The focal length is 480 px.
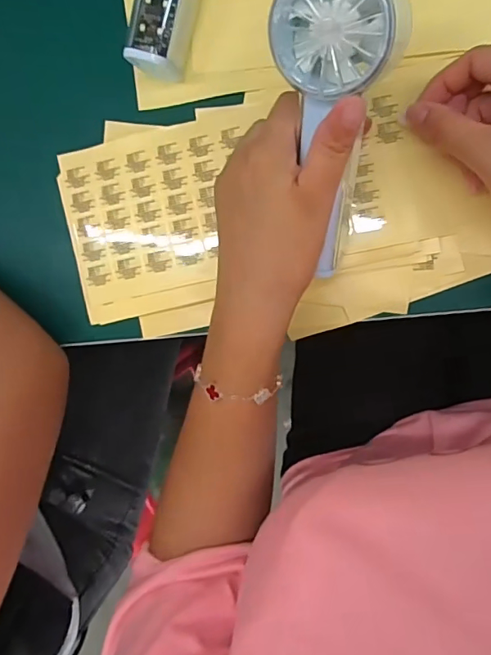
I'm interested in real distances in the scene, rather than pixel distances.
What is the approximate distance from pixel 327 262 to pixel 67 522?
425 mm

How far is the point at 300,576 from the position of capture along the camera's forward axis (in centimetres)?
23.2

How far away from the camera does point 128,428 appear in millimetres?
575

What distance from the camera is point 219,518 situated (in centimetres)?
30.7

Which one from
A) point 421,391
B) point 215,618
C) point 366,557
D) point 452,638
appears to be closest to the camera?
point 452,638

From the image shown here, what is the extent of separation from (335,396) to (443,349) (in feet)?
0.414

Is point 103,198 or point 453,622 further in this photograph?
point 103,198

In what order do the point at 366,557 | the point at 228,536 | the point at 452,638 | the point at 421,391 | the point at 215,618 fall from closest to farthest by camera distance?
1. the point at 452,638
2. the point at 366,557
3. the point at 215,618
4. the point at 228,536
5. the point at 421,391

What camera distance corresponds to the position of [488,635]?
18.9 cm

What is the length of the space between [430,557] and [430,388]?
31.5 centimetres

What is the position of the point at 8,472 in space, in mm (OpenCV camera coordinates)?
(-128, 77, 278)

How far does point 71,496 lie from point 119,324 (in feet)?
0.879

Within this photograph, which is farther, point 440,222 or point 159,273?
point 159,273

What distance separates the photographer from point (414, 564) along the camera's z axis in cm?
21.7

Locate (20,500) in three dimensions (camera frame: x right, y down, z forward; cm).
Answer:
(-12.6, 9.6, 29.0)

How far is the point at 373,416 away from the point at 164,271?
313mm

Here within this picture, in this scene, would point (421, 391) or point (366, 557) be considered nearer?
point (366, 557)

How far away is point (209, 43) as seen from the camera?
30.2 centimetres

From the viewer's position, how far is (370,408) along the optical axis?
525mm

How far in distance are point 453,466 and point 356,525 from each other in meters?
0.060

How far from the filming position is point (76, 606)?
0.502 metres

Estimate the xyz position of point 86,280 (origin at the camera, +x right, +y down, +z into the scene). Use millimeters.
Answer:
(-108, -34, 332)

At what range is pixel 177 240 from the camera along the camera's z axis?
1.031ft
